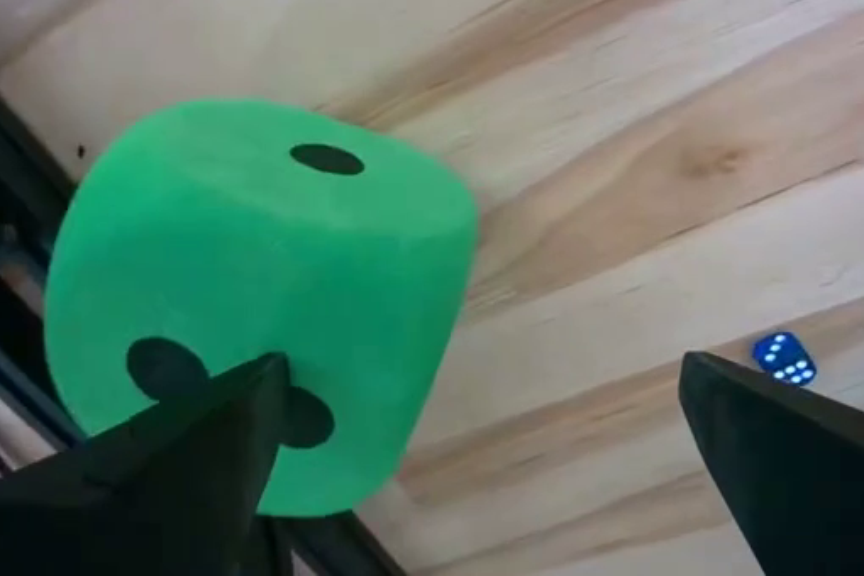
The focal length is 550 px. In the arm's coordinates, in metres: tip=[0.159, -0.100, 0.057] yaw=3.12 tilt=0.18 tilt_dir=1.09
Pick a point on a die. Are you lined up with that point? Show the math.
Die: pixel (781, 356)
Spot straight below the gripper: (489, 219)
Error right in the picture ≈ 0.098 m
Error up in the picture ≈ -0.042 m
Picture right, in the arm's axes = (cos(yaw), sin(yaw)) = (cos(3.12), sin(3.12)) = (-1.000, 0.022)
Picture up, in the arm's axes = (-sin(yaw), cos(yaw)) = (-0.022, -1.000)
Move = error right * picture right + error up * picture up = 0.098 * (-1.000, 0.022) + (-0.042) * (-0.022, -1.000) = (-0.097, 0.044) m
Target = tip + move = (0.159, -0.100) + (-0.097, 0.044) = (0.062, -0.056) m
Distance to move = sqrt((-0.097)^2 + 0.044^2) = 0.107 m
Lined up (within 0.02 m)? 0.107 >= 0.02, so no
